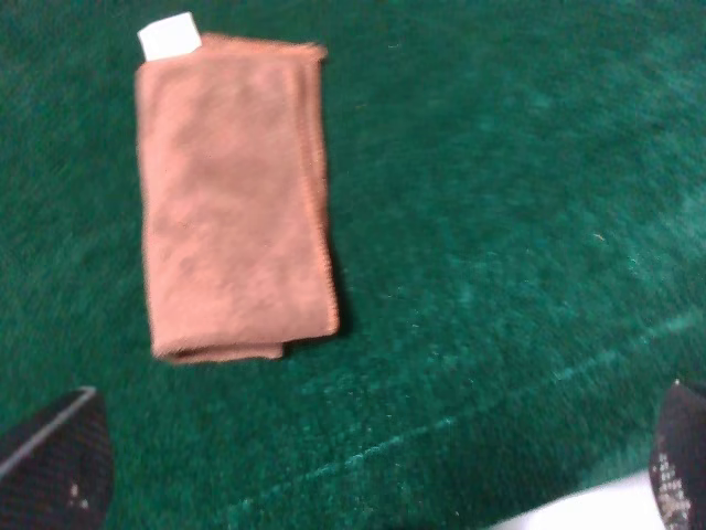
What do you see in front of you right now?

A folded orange-brown cloth with a small white tag lies on a dark green, fuzzy surface, with dark gripper fingers at the lower corners and part of a white object at the bottom edge.

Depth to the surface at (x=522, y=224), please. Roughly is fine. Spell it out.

Thirty-nine centimetres

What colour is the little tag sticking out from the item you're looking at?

White

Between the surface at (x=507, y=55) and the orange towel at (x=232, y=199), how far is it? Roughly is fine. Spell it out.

Eighteen centimetres

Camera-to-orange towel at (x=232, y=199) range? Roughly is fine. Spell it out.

Thirty-five centimetres

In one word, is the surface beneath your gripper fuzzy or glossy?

Fuzzy

